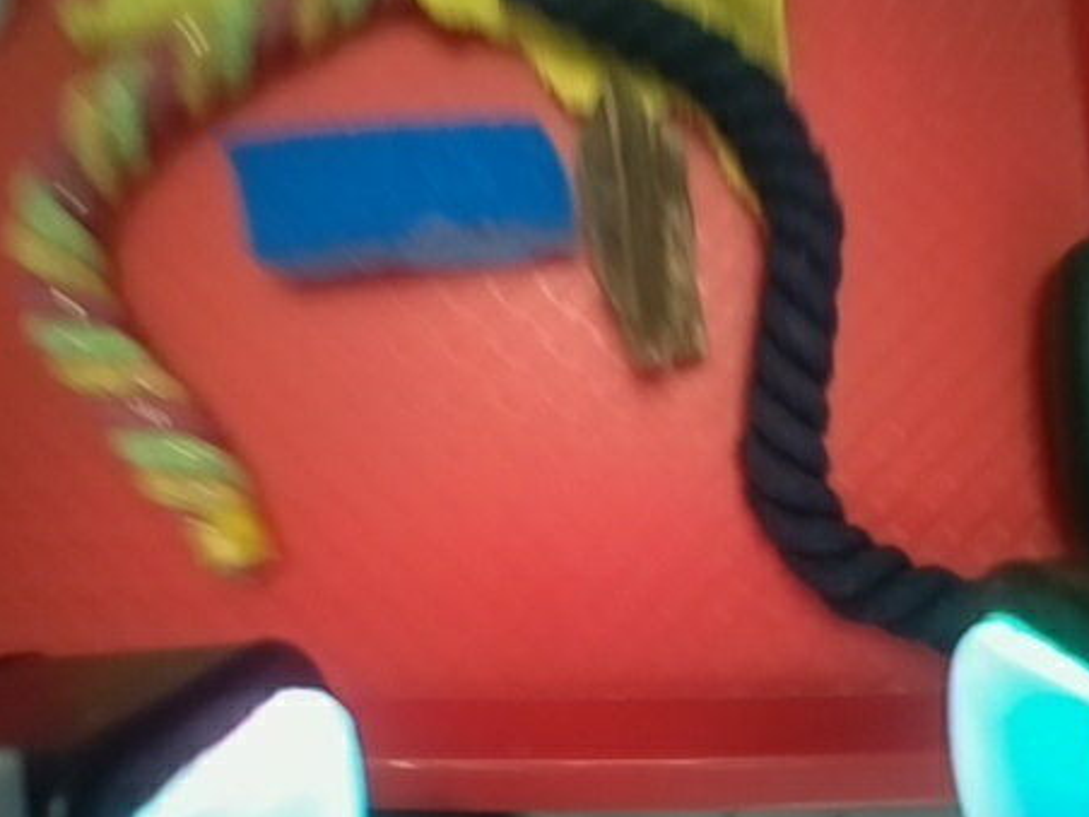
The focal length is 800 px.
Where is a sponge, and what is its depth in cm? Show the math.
Pixel: (401, 198)
Edges: (243, 210), (570, 185)
Span in the image = sqrt((570 - 243)^2 + (210 - 185)^2) = 328 px
True span: about 6.8 cm
Depth = focal length * true span / span in the image = 800 * 6.8 / 328 = 16.6 cm
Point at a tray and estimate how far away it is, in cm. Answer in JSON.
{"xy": [524, 618], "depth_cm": 17.0}
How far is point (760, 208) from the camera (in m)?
0.179
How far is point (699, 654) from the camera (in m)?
0.171
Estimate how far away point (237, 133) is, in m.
0.179
